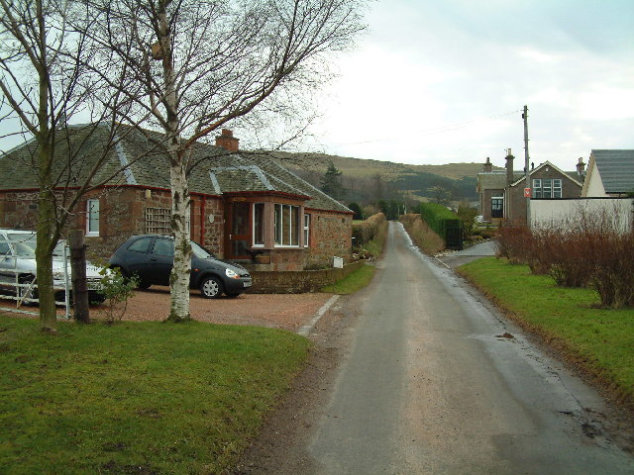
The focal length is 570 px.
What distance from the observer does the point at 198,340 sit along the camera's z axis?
8.62 metres

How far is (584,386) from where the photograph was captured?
25.7 feet

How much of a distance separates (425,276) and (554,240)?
8.86 meters

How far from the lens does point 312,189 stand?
3334 centimetres

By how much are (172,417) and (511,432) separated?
3.42 meters

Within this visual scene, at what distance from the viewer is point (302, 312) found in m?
14.7

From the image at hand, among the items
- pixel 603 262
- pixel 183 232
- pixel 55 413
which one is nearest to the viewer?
pixel 55 413

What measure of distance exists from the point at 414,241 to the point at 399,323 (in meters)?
43.1

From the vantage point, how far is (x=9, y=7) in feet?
21.8

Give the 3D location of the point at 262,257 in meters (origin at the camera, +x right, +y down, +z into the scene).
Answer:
(-2.20, 0.81, 23.03)

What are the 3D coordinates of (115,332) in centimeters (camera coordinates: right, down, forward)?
(-303, 144, 864)

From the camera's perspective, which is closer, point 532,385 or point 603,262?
point 532,385

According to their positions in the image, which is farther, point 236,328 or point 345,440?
point 236,328

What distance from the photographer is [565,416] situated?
6.54 m

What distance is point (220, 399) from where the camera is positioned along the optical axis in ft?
20.1

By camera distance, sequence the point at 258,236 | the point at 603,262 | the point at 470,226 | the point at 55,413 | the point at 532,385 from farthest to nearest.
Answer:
1. the point at 470,226
2. the point at 258,236
3. the point at 603,262
4. the point at 532,385
5. the point at 55,413

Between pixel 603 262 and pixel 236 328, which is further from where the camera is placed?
pixel 603 262

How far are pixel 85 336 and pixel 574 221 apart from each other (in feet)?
53.2

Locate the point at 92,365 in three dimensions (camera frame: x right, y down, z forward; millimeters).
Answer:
(-2591, 1481, 6633)

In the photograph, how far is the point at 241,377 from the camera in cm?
713

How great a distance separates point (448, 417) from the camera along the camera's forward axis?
254 inches

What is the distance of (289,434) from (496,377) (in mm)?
3790

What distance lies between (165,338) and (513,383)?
5.07 m
